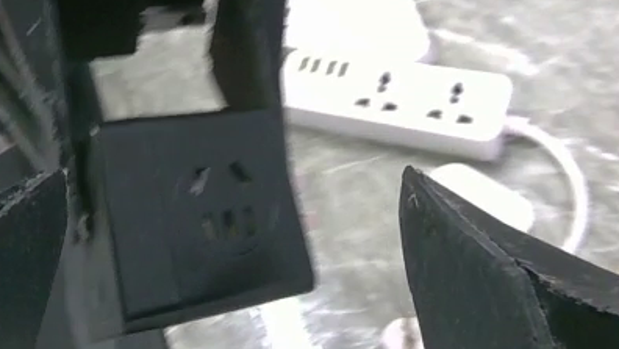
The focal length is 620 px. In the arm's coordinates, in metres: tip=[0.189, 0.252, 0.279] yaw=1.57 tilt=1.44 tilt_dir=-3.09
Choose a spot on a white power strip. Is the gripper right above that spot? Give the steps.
White power strip: at (396, 93)
Where the gripper would land: (278, 232)
Offset right in the picture ≈ 0.016 m
Offset up in the picture ≈ 0.167 m
Picture right, in the arm's axes = (cos(yaw), sin(yaw)) = (cos(1.57), sin(1.57)) = (0.001, 1.000)
Picture up, in the arm's axes = (-sin(yaw), cos(yaw)) = (-1.000, 0.001)
Move = offset right * picture right + offset up * picture up = 0.016 * (0.001, 1.000) + 0.167 * (-1.000, 0.001) = (-0.167, 0.016) m
Goal = tip + move = (0.189, 0.252) + (-0.167, 0.016) = (0.022, 0.268) m
Length of the move = sqrt((-0.167)^2 + 0.016^2) = 0.168 m
Lined up (within 0.02 m)? 0.168 >= 0.02, so no
